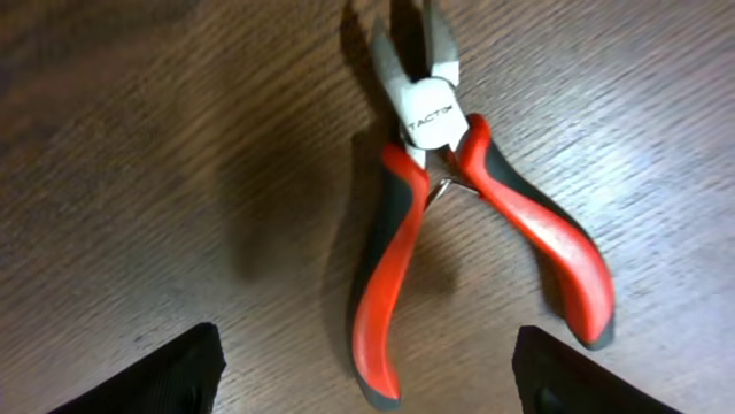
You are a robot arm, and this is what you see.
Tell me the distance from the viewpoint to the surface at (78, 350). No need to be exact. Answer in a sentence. Along the camera's viewing axis, the surface at (78, 350) is 11 cm out.
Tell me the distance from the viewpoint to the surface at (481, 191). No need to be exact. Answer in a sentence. Along the camera's viewing axis, the surface at (481, 191) is 9 cm out.
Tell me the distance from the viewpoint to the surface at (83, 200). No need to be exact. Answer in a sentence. Along the camera's viewing axis, the surface at (83, 200) is 9 cm out.
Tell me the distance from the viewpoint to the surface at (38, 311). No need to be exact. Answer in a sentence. Along the camera's viewing axis, the surface at (38, 311) is 10 cm out.
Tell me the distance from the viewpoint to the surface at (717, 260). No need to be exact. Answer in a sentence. Along the camera's viewing axis, the surface at (717, 260) is 11 cm out.
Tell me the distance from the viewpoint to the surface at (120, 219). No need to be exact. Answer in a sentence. Along the camera's viewing axis, the surface at (120, 219) is 9 cm out.
